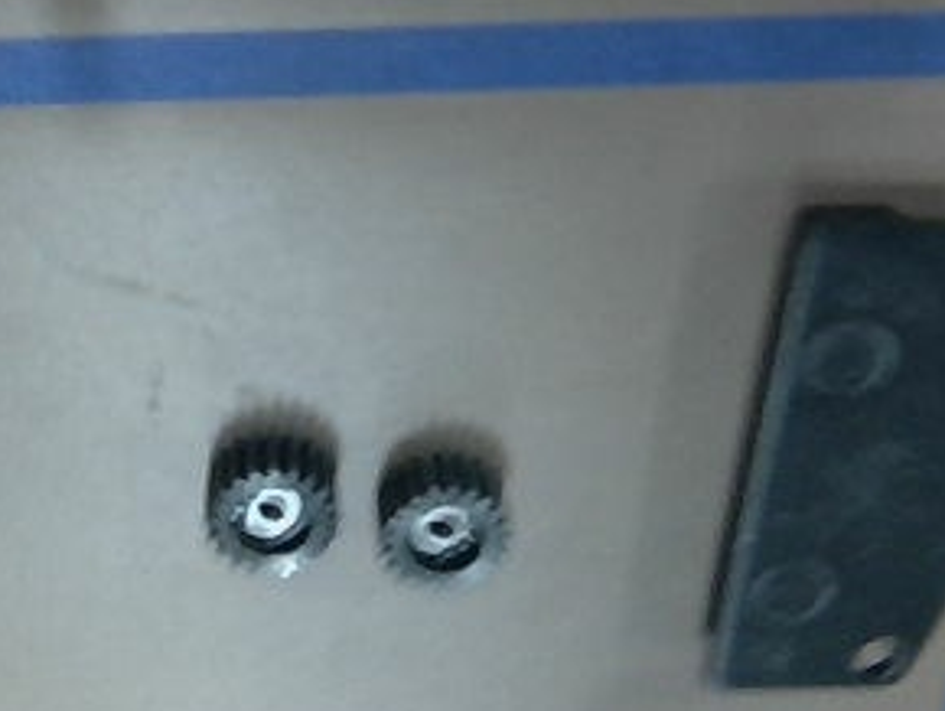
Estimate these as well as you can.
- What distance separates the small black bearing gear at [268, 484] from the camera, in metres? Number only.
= 0.240
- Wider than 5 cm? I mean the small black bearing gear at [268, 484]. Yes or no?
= No
